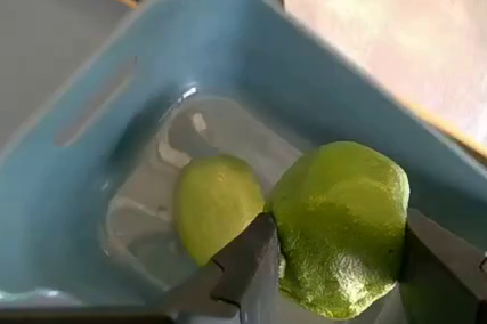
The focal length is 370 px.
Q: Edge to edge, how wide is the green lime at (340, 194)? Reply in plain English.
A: Something like 1.2 inches.
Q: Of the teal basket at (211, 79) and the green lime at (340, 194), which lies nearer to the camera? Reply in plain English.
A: The green lime.
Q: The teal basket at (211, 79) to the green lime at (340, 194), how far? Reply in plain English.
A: About 5.5 inches apart.
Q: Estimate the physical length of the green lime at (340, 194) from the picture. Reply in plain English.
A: around 1.9 inches
